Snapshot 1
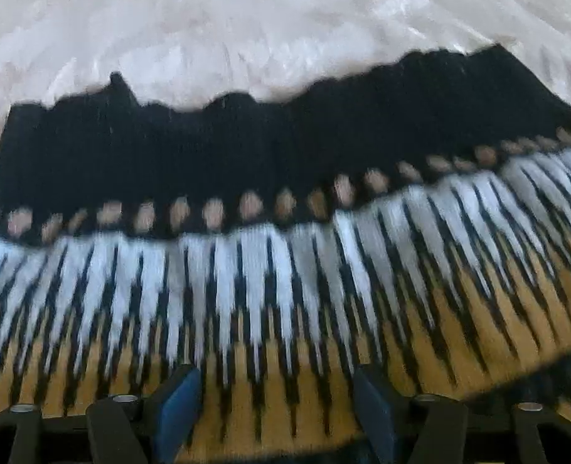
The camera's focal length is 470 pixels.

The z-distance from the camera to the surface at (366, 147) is 19.5 centimeters.
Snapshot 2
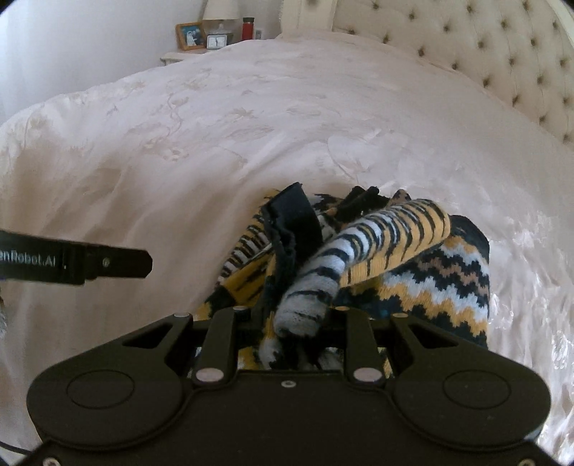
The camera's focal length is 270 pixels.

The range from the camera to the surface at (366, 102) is 47.9 centimeters.
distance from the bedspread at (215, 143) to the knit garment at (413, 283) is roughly 27.3 centimeters
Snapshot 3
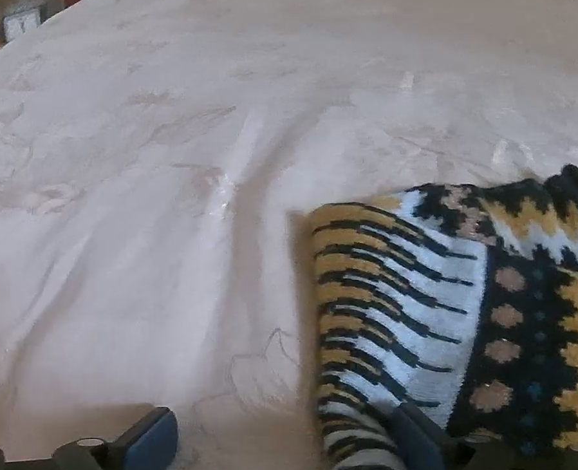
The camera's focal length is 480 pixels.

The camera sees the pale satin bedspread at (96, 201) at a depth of 21.0 centimeters.
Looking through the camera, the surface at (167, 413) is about 11.3 centimeters away.
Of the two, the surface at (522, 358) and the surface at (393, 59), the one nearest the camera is the surface at (522, 358).
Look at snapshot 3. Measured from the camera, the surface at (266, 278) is 16.5 centimeters away.
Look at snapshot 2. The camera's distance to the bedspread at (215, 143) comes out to 31.1 centimeters.
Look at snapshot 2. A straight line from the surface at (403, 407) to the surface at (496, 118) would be 88.5 centimeters long.
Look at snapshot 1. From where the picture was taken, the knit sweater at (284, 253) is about 16.6 centimeters away.
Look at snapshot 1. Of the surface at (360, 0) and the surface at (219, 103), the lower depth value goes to the surface at (219, 103).
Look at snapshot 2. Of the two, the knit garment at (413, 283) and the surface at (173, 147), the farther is the surface at (173, 147).
